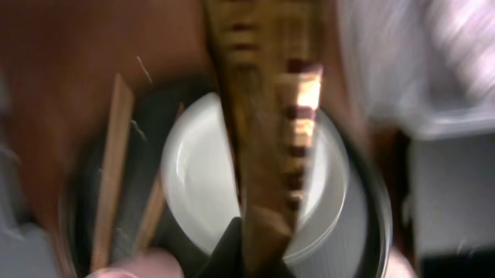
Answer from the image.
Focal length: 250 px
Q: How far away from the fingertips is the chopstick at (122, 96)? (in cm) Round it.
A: 22 cm
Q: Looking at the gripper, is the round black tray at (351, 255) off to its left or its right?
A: Right
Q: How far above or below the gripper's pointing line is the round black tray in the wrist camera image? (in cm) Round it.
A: Down 16 cm
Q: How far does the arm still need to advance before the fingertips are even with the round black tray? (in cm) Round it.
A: 12 cm
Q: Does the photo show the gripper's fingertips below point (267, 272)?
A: No
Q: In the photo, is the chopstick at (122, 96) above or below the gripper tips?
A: Above
